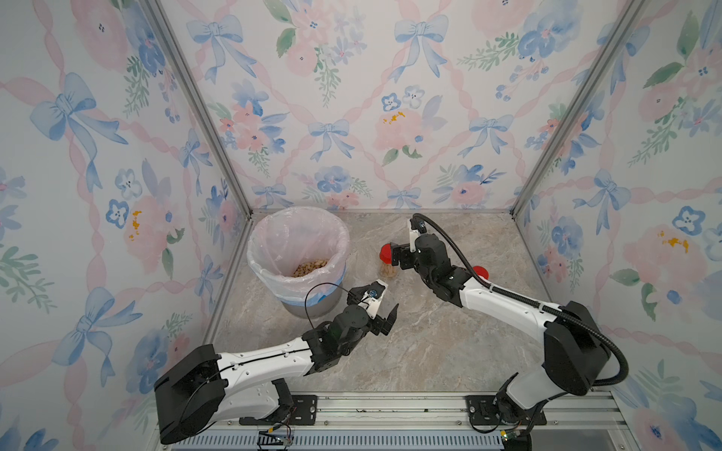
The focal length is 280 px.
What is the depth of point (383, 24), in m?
0.76
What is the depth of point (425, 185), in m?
1.17
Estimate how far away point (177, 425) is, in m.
0.41
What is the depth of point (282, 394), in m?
0.66
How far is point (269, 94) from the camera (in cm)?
88.9
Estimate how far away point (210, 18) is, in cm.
73.9
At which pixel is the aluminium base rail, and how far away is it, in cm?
(367, 422), 74.8 cm
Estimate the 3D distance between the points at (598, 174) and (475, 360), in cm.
66.7
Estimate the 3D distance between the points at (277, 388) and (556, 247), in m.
1.01
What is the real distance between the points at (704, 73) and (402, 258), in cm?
73.0
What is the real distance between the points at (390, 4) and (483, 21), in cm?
25.4
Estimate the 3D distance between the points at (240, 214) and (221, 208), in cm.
17.2
